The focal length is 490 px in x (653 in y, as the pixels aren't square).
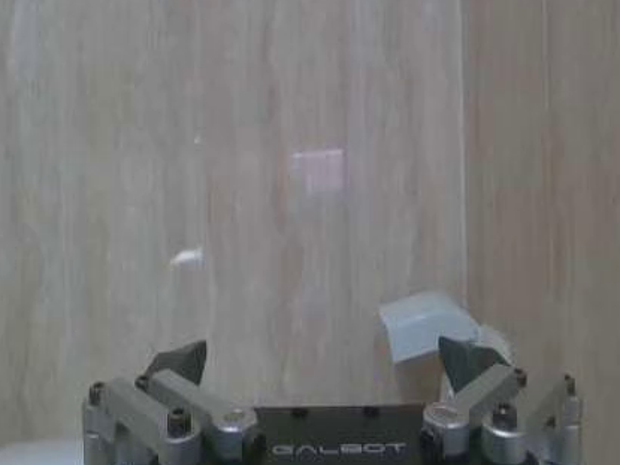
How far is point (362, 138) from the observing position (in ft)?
2.401

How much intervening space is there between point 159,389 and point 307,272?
1.920 feet

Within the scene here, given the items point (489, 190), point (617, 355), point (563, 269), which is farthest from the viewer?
point (489, 190)

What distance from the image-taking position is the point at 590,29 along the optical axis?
0.441m

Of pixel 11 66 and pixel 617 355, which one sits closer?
pixel 617 355

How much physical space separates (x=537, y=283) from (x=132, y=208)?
0.566 metres

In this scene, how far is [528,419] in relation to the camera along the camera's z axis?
0.416ft

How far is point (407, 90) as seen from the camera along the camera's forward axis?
0.733 meters

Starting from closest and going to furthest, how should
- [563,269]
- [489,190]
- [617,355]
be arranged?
[617,355], [563,269], [489,190]

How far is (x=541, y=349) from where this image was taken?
1.857 feet

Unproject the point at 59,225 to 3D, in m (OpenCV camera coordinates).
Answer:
(-0.382, -0.009, 0.728)

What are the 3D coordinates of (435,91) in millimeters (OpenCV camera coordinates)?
(192, -162, 733)

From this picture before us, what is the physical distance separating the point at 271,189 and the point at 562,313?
408 millimetres

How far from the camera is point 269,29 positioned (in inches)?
28.86

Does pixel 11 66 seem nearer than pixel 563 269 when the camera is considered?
No

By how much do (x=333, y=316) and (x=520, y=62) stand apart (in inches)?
14.26

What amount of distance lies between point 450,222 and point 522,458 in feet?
2.065

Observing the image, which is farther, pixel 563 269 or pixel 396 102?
pixel 396 102

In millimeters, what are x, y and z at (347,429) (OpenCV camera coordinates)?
(10, 39, 129)

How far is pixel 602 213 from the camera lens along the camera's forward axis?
0.438 metres

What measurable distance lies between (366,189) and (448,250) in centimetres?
14.1

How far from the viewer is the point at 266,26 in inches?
28.86

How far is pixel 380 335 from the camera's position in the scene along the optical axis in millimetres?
723
